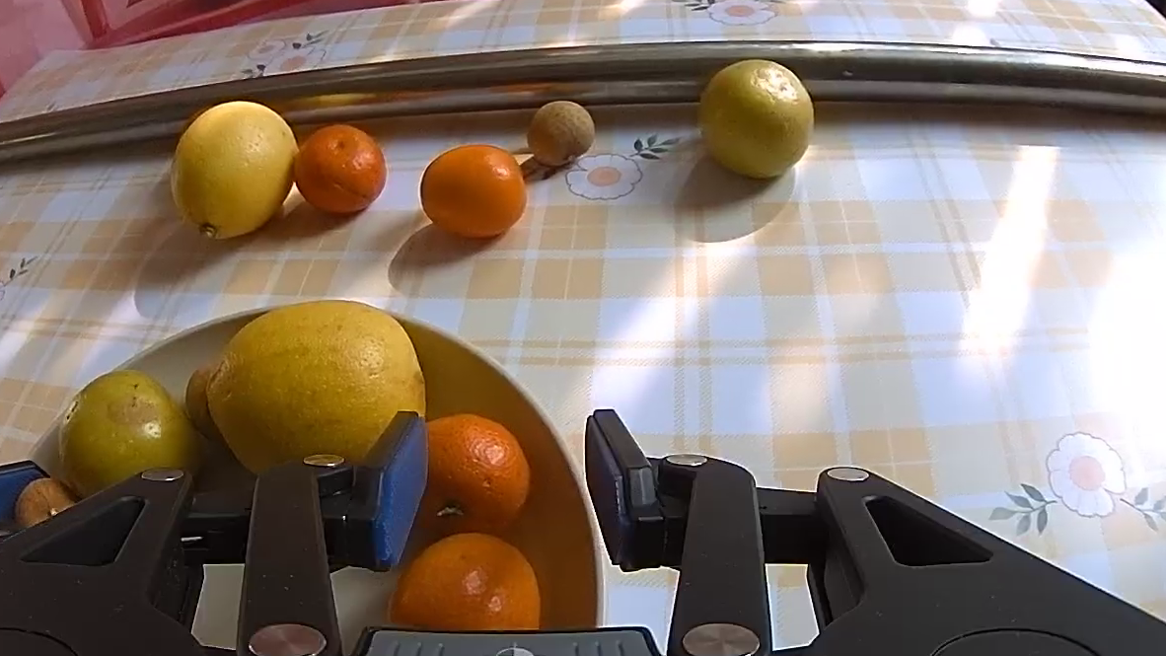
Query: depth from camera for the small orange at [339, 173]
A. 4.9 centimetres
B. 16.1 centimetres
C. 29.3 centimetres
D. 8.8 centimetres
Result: C. 29.3 centimetres
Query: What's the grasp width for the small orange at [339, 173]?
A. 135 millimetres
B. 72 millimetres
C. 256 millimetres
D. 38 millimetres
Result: D. 38 millimetres
